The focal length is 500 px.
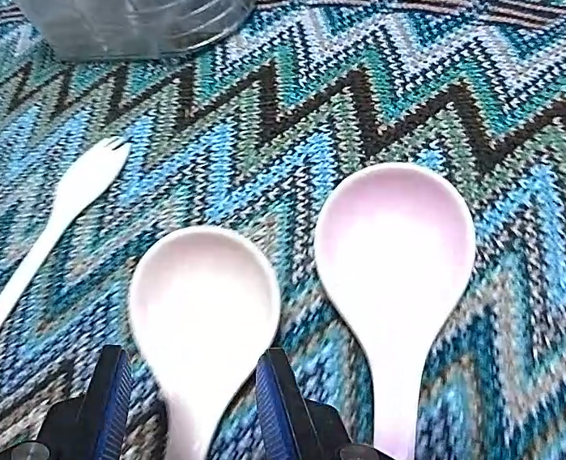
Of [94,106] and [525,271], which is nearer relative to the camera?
[525,271]

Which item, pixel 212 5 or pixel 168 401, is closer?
pixel 168 401

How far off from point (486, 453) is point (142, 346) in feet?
0.364

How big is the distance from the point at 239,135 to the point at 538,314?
5.35 inches

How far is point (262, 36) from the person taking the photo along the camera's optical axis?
24.1 cm

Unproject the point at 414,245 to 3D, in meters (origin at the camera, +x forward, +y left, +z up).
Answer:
(0.147, -0.040, -0.005)

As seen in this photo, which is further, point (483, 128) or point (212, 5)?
point (212, 5)

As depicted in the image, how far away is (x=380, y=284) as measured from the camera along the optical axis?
0.487 feet

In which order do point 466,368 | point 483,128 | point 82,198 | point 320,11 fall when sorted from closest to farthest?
1. point 466,368
2. point 483,128
3. point 82,198
4. point 320,11

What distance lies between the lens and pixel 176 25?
0.229 metres

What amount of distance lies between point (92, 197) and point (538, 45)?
214 millimetres

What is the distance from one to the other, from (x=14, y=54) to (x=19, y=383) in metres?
0.250

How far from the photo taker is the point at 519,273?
149 millimetres

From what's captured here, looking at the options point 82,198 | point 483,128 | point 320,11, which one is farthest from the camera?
point 320,11

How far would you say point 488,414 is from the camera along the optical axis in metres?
0.129

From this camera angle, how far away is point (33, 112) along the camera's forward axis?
25.9 centimetres

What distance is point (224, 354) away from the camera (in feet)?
0.493

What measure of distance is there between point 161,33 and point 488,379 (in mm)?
211

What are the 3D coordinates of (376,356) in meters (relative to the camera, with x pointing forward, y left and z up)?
(0.143, -0.028, -0.037)

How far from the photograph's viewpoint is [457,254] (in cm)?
14.3

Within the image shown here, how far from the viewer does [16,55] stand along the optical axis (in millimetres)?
302

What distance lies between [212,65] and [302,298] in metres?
0.135

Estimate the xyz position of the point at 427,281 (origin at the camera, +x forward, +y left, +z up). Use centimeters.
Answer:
(14.5, -4.3, -1.5)
